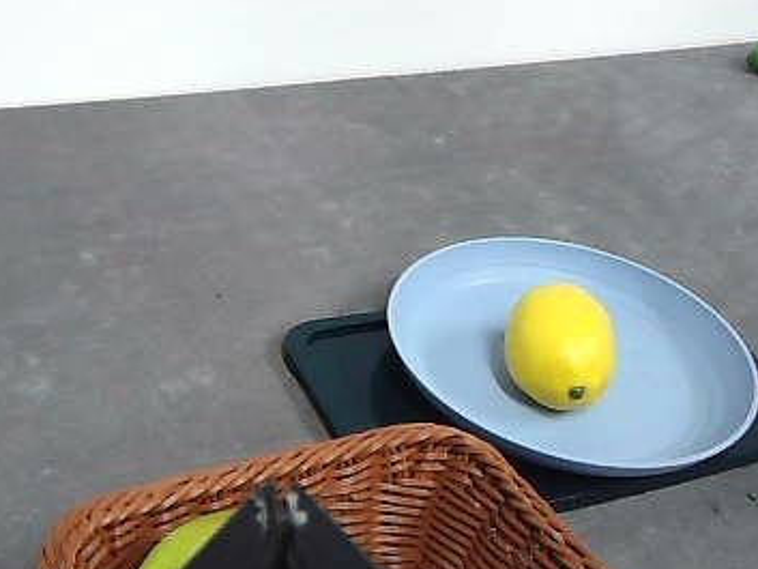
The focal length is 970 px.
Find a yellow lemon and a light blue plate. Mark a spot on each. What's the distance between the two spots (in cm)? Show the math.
Yellow lemon: at (563, 344), depth ≈ 49.8 cm
Light blue plate: at (673, 409), depth ≈ 54.0 cm
Difference in the image plane ≈ 8.1 cm
Depth difference = 54.0 - 49.8 = 4.2 cm
Straight-line distance = √(difference in the image plane² + depth difference²) = √(8.1² + 4.2²) = 9.1 cm
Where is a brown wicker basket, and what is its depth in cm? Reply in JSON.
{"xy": [479, 537], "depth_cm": 40.8}
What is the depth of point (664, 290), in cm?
60.1
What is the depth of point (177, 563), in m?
0.331
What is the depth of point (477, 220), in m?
0.703
